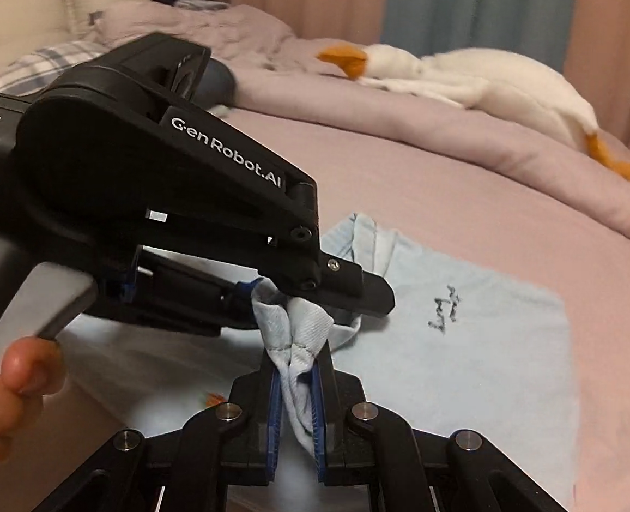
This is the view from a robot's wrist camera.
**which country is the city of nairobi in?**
nairobi is in kenya.

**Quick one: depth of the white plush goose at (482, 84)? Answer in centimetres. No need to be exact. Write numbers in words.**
fifty-seven centimetres

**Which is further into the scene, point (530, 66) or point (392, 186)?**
point (530, 66)

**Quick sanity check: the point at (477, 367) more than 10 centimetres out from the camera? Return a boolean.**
true

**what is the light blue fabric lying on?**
a bed with pink bedding

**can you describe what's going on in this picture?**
two black grippers are holding a bunched-up part of a light blue piece of clothing, and a hand is visible at the left edge. the clothing is spread out on pink bedding. behind it there's a white plush bird with an orange beak, with curtains in the background.

